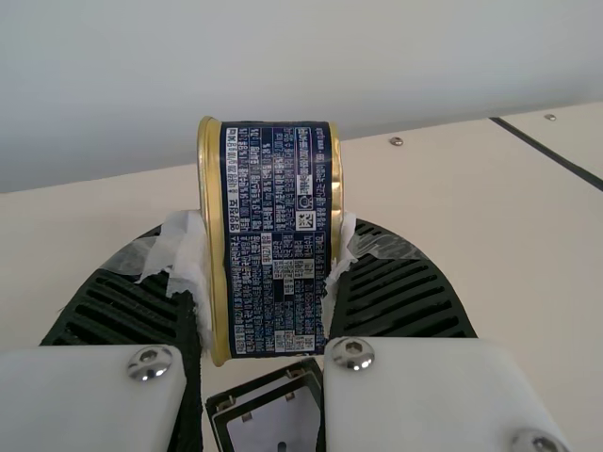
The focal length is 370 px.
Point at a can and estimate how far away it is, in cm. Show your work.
Pixel: (275, 241)
Edges: (269, 122), (276, 356)
Size in the image = √((276 − 269)² + (356 − 122)²) = 234 px
Physical size ≈ 7.9 cm
Depth = focal length × physical size / size in the image = 370 × 7.9 / 234 = 12.5 cm
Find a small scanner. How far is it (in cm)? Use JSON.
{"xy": [279, 415], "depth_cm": 18.9}
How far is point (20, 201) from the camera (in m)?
0.262
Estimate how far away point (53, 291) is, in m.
0.217
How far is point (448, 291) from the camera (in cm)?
9.1
